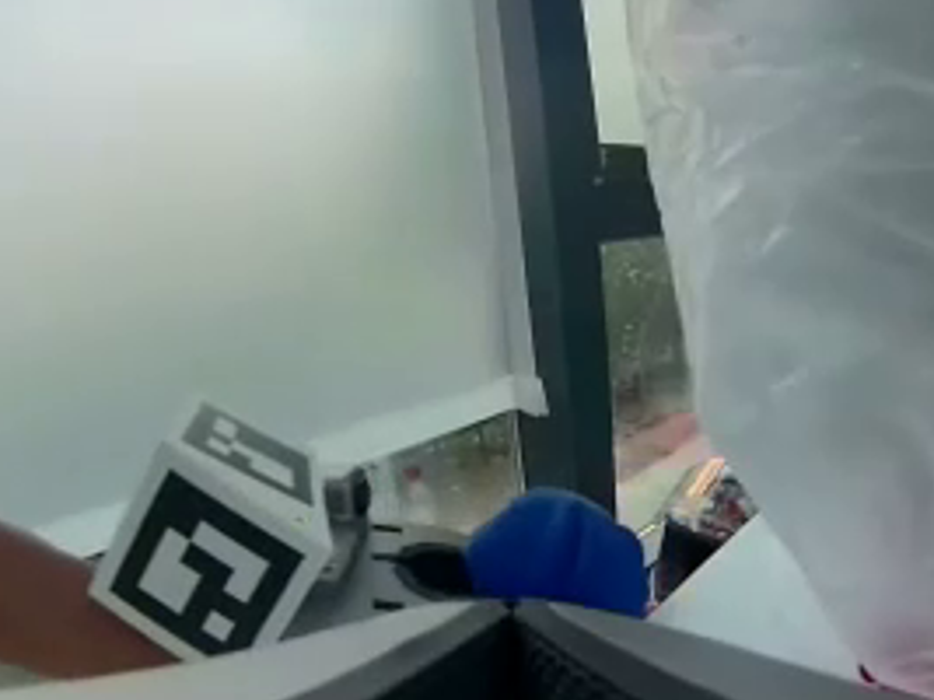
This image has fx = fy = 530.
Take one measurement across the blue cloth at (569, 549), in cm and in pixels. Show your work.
Physical span ≈ 7.9 cm
Opposite edges: (475, 538), (641, 559)
Span in the image = √((641 − 475)² + (559 − 538)²) = 167 px
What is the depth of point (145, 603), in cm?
14.3
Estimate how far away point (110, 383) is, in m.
0.456
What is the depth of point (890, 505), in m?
0.082
